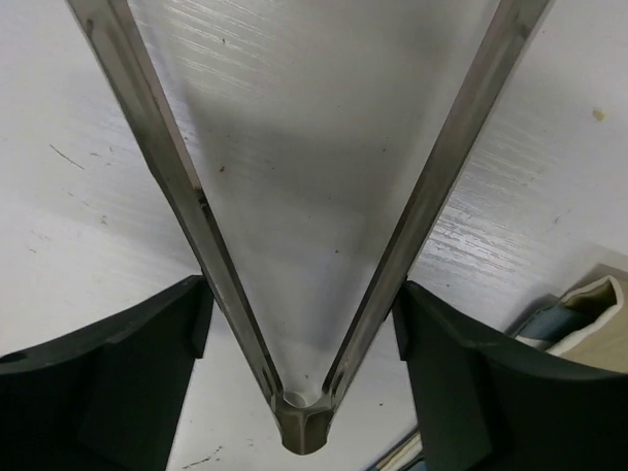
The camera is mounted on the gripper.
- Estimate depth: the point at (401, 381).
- About 7.5 inches.
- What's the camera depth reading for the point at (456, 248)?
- Somewhere near 5.8 inches.
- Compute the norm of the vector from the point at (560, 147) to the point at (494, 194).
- I'd say 0.9 inches.
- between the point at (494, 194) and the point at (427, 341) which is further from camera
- Looks like the point at (494, 194).
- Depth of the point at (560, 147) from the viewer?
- Looks like 4.9 inches.
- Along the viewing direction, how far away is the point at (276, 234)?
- Estimated at 5.7 inches.
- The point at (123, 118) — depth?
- Maybe 4.8 inches.
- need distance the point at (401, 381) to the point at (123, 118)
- The distance is about 6.3 inches.
